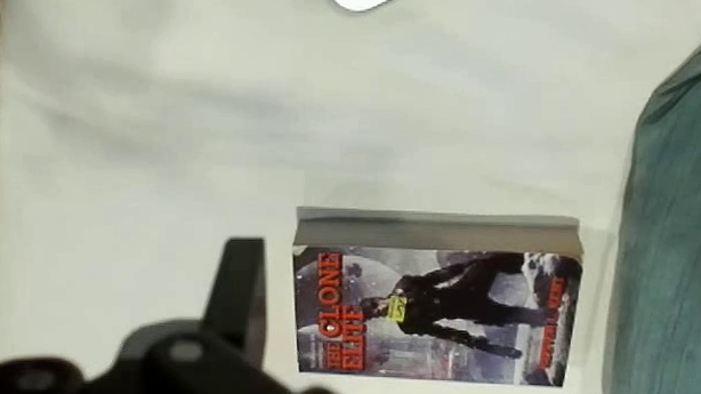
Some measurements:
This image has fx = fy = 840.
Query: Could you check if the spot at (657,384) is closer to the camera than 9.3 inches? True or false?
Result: false
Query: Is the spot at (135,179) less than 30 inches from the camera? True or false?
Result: true
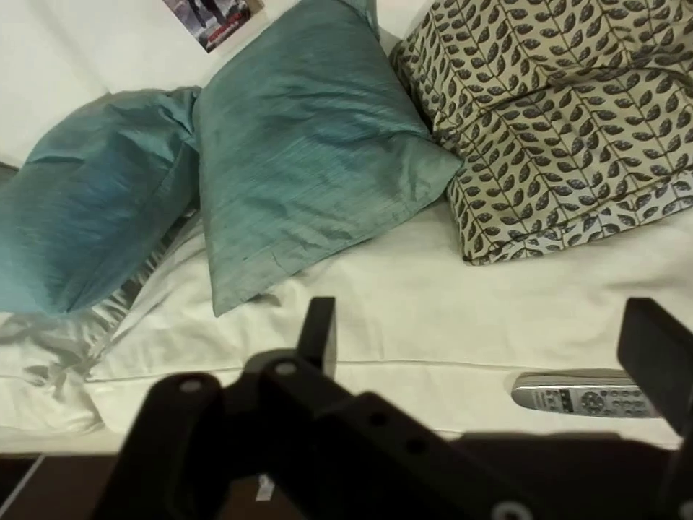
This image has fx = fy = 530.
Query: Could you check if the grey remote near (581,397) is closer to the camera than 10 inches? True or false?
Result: false
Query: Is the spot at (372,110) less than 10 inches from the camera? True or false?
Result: false
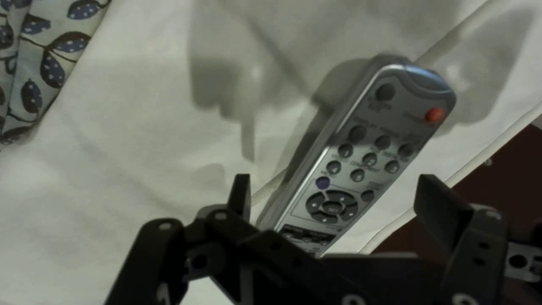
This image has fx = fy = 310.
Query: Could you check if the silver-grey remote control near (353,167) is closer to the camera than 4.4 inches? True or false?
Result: false
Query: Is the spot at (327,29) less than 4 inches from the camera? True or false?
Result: false
